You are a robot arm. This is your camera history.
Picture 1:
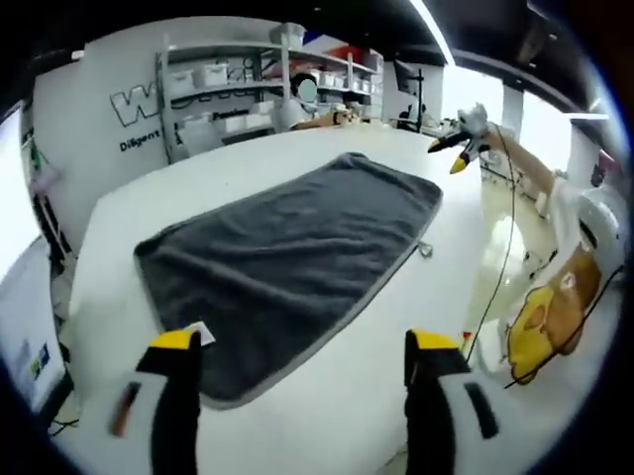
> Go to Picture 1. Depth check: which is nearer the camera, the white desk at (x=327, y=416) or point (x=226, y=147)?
The nearer one is the white desk at (x=327, y=416).
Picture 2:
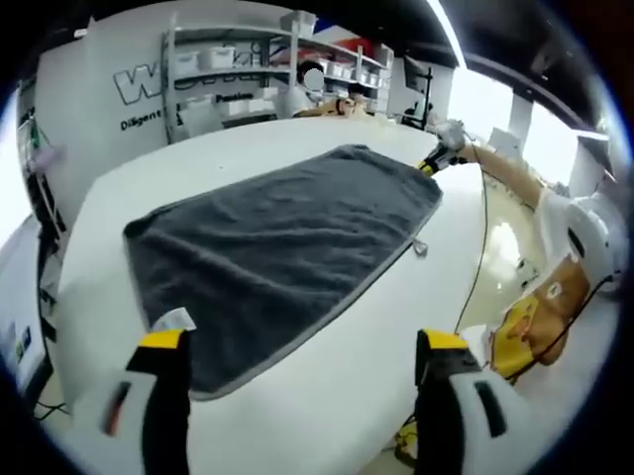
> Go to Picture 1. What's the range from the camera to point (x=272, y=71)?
Estimated at 234.1 centimeters.
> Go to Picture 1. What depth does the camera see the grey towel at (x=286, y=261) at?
Depth: 26.8 centimeters.
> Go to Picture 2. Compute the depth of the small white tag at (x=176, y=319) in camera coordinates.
It's 16.9 centimeters away.
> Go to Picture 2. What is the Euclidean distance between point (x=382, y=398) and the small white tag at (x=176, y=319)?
They're about 21.2 centimeters apart.
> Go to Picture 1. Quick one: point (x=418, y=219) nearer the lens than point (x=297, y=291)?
No
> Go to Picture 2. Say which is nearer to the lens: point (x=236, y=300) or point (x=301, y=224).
The closer one is point (x=236, y=300).
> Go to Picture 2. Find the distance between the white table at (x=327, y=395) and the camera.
Depth: 14.0 centimeters.
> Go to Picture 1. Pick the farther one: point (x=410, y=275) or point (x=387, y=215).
The more distant is point (x=387, y=215).
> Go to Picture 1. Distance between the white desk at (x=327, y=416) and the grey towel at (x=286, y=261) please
19.0 centimeters
